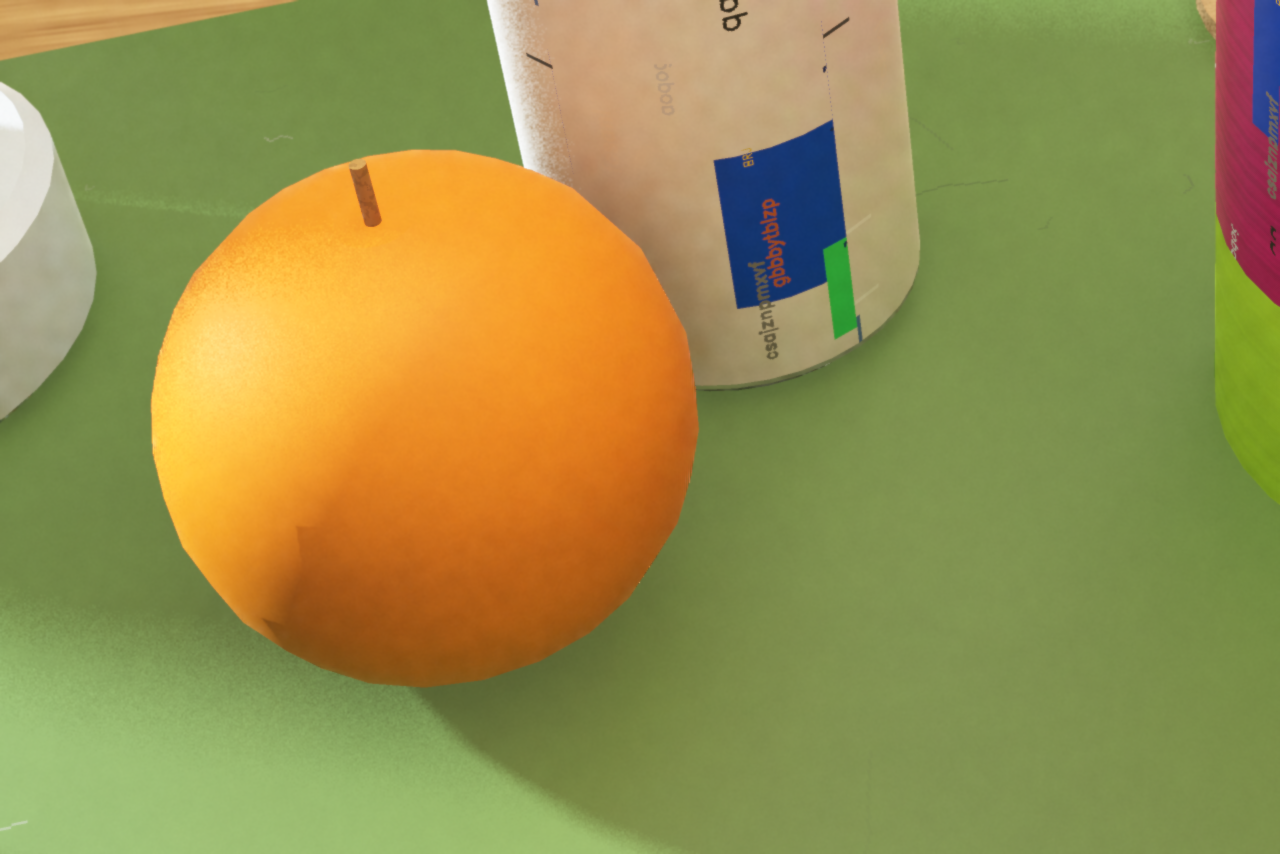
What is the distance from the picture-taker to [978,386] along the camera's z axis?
1.407ft

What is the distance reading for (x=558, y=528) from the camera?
354 millimetres

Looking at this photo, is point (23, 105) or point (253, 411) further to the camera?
point (23, 105)

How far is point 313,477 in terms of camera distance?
348mm

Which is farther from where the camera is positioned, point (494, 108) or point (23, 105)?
point (494, 108)

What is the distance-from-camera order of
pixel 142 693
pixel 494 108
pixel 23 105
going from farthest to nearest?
1. pixel 494 108
2. pixel 23 105
3. pixel 142 693

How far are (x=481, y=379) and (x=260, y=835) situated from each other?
83 mm

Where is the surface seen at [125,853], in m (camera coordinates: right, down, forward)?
(-0.077, 0.064, 0.381)

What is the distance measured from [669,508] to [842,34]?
8.1 centimetres

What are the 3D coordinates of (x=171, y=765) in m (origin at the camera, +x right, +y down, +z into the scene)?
(-0.072, 0.052, 0.393)

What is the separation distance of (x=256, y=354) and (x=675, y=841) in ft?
0.303

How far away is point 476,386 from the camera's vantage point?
34.7 cm

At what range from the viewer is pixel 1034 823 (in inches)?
14.18

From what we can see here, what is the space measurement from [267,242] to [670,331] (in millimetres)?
60

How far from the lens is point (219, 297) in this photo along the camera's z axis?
363 mm

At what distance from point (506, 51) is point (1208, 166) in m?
0.137

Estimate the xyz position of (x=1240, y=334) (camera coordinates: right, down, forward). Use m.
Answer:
(0.092, -0.014, 0.389)

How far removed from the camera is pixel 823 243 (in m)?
0.416

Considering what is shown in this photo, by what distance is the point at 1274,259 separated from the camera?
1.207 ft

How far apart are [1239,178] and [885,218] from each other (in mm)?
72

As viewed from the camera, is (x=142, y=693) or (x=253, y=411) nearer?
(x=253, y=411)

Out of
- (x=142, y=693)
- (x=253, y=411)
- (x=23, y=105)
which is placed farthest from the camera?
(x=23, y=105)

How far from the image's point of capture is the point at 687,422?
0.375 meters
